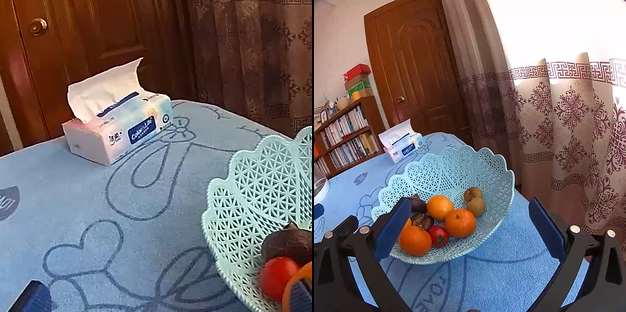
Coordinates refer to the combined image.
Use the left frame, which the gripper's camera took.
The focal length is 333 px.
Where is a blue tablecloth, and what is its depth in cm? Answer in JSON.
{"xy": [76, 245], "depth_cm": 28.3}
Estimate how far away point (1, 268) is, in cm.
26.9
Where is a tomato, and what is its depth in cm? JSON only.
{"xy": [275, 275], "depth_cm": 18.4}
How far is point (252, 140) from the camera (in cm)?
39.7
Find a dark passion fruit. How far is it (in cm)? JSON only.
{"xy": [291, 242], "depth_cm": 19.9}
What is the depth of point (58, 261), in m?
0.269
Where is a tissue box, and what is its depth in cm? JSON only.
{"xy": [118, 129], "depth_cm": 39.8}
